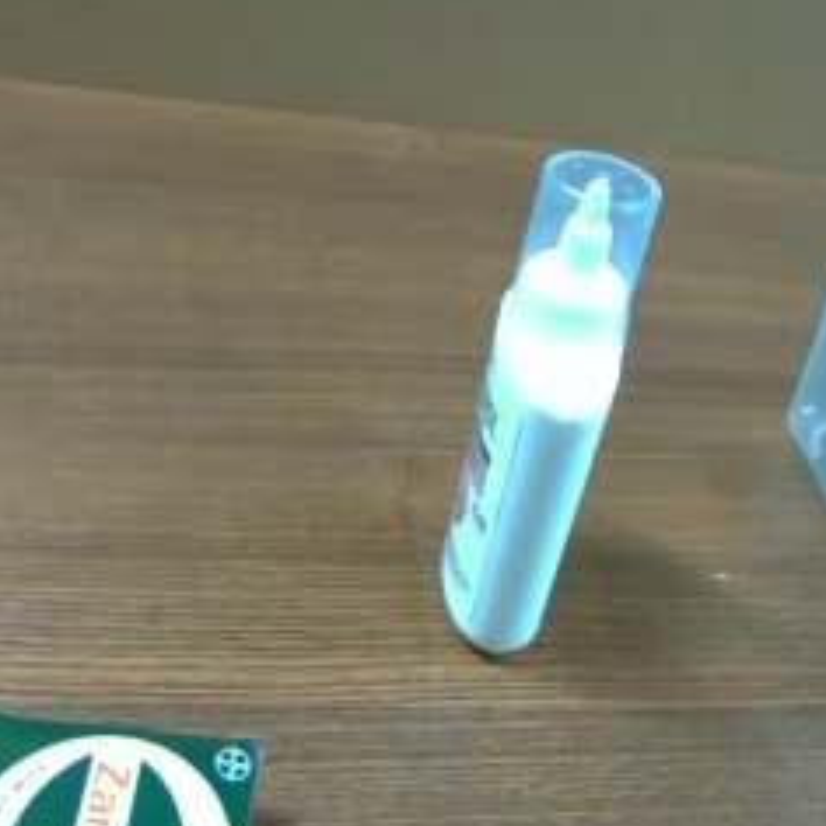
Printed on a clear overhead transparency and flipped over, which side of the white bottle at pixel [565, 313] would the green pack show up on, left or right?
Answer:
right
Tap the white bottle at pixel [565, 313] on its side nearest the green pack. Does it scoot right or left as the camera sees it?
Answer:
right
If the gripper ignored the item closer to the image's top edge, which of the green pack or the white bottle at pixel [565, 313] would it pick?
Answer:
the green pack
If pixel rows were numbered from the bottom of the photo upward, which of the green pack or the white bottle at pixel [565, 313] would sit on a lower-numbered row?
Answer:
the green pack
